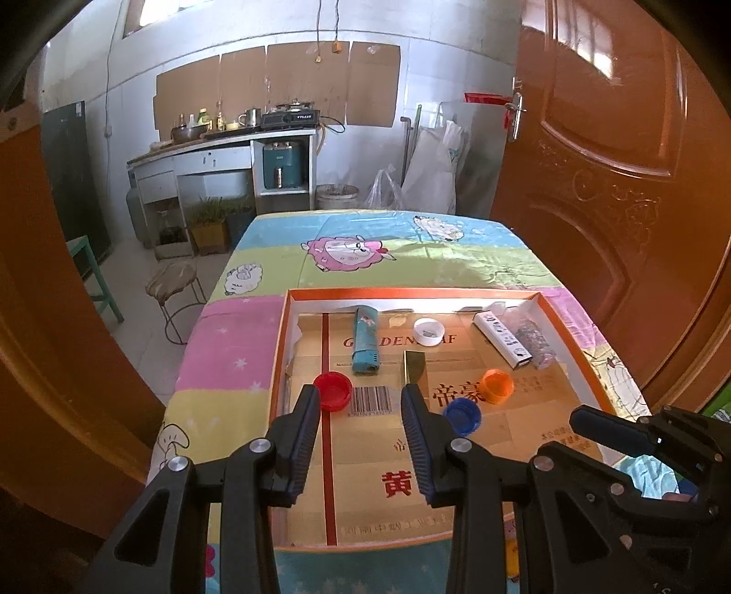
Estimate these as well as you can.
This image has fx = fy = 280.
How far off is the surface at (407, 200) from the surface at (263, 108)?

~4 feet.

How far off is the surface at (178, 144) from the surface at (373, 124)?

~4 feet.

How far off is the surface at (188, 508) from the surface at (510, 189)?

~4 feet.

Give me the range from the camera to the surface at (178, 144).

~4 feet.

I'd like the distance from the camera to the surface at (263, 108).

~5 feet.

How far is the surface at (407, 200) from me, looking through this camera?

~5 feet.

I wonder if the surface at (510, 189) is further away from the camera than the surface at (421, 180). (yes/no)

No.

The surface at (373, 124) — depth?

~5 feet.

